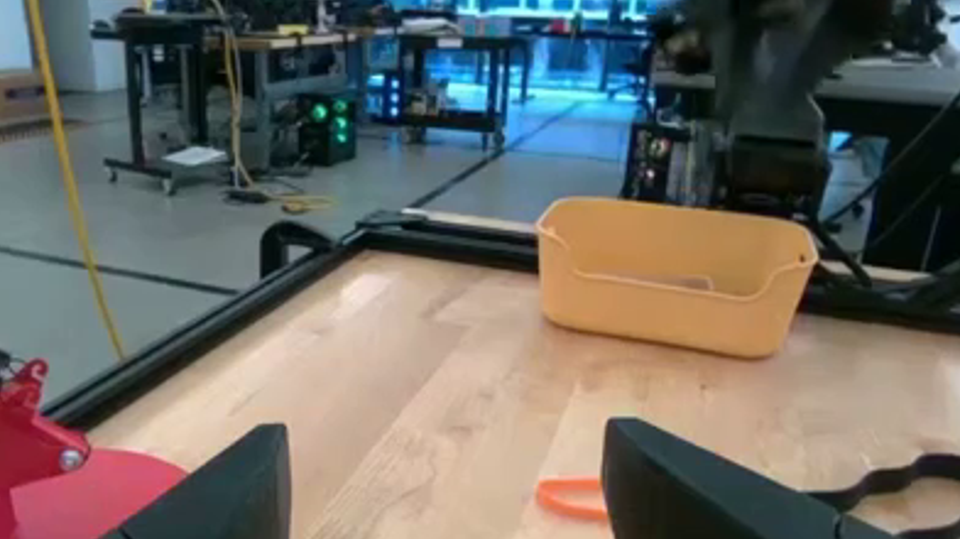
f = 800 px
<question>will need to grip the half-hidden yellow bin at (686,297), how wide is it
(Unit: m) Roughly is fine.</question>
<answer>Roughly 0.19 m.</answer>
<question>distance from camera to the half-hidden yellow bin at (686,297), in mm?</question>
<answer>Roughly 578 mm.</answer>
